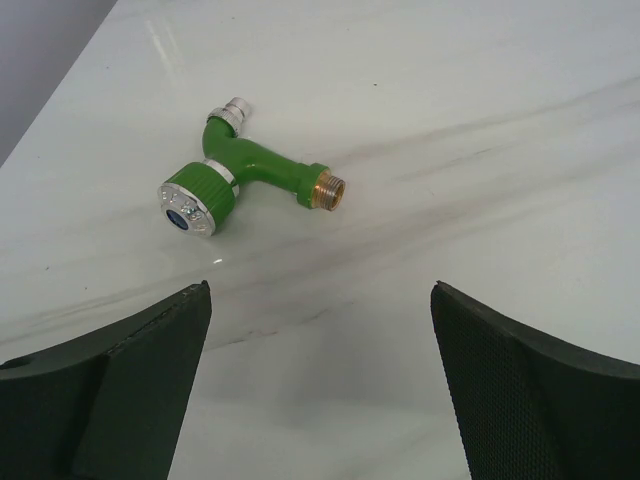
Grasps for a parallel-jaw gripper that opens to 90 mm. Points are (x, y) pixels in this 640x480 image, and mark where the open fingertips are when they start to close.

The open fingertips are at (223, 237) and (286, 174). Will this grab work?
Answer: No

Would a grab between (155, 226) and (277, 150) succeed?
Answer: Yes

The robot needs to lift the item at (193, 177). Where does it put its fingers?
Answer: [[255, 130], [266, 220]]

